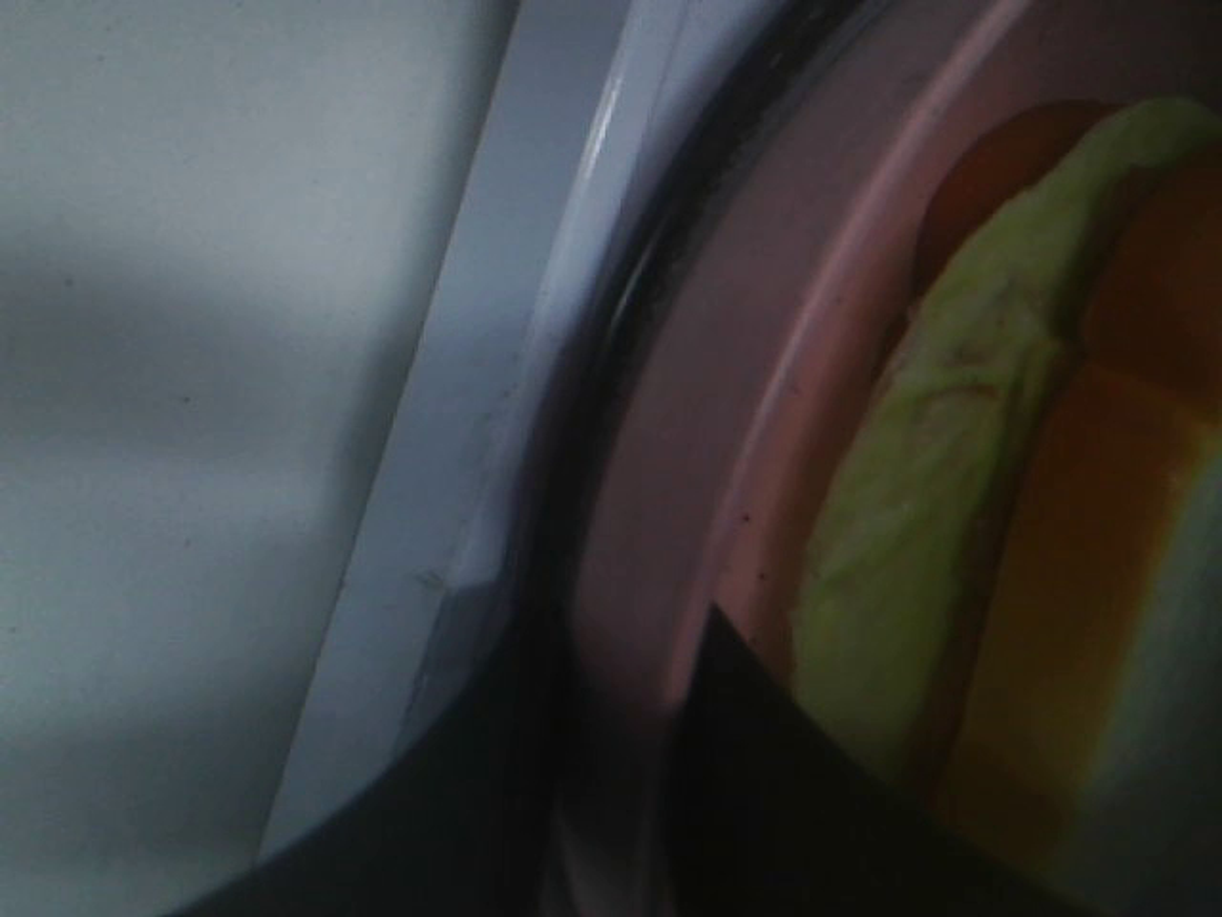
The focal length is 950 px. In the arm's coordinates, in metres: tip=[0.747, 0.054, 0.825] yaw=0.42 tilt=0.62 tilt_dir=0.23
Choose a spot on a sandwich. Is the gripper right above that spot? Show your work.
Sandwich: pixel (938, 518)
Going straight down, the gripper lands at: (384, 452)
Offset right in the picture ≈ 0.053 m
Offset up in the picture ≈ 0.007 m (measured parallel to the ground, though from here the point appears below the landing spot)
Picture right, in the arm's axes = (cos(yaw), sin(yaw)) = (cos(0.42), sin(0.42)) = (0.913, 0.408)
Picture up, in the arm's axes = (-sin(yaw), cos(yaw)) = (-0.408, 0.913)
Move = offset right × picture right + offset up × picture up = 0.053 × (0.913, 0.408) + 0.007 × (-0.408, 0.913) = (0.046, 0.028) m
New position = tip + move = (0.747, 0.054) + (0.046, 0.028) = (0.793, 0.082) m
Length of the move = √(0.046² + 0.028²) = 0.054 m
Lined up (within 0.02 m)? 0.054 ≥ 0.02, so no
